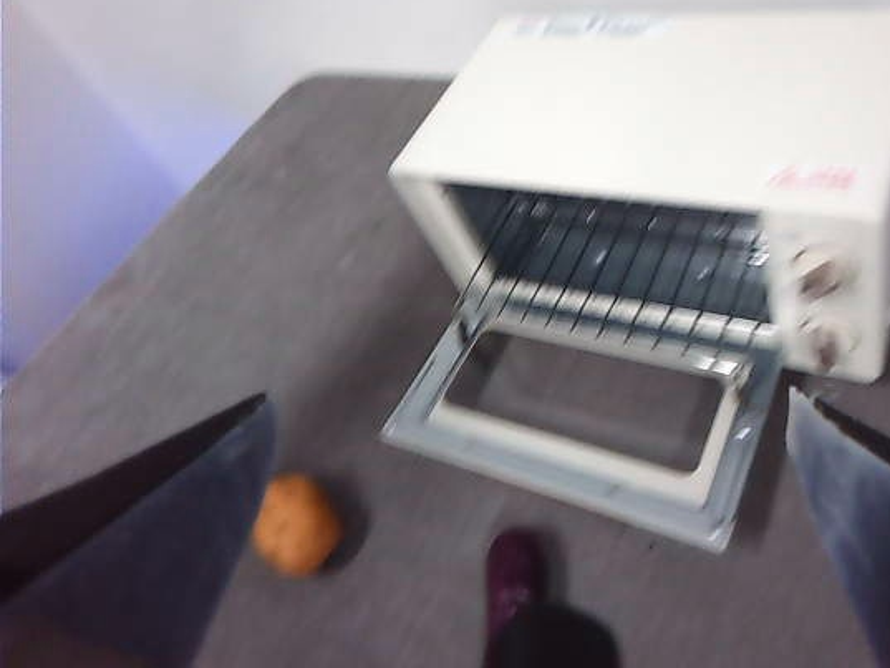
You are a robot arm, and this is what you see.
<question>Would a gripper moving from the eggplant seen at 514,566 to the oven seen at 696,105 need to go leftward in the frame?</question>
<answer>No</answer>
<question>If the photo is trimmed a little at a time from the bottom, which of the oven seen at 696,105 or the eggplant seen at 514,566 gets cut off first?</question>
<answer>The eggplant</answer>
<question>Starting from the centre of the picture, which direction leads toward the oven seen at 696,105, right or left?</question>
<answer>Right</answer>
